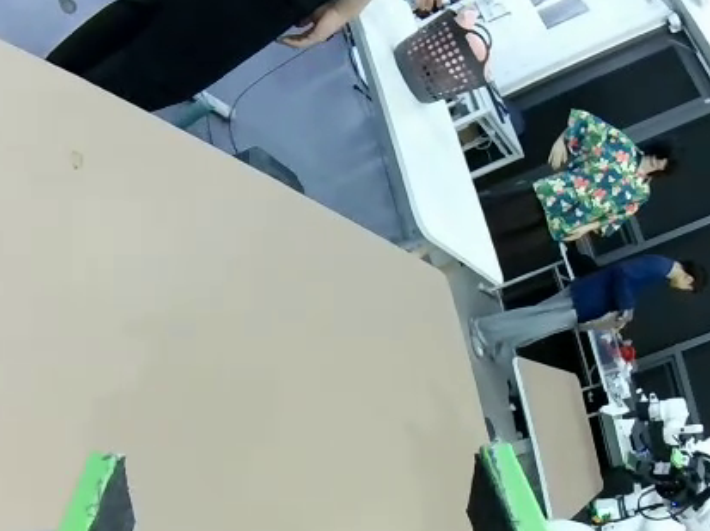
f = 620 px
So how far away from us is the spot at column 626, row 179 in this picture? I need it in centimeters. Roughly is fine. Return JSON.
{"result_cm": 301}
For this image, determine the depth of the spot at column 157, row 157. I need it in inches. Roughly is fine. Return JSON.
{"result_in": 25}
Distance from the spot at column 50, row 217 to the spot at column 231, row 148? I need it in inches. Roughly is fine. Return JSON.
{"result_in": 82}
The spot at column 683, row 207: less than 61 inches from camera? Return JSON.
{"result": false}
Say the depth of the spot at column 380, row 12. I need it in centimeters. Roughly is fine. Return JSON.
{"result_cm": 177}
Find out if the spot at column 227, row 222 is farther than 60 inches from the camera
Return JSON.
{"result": false}
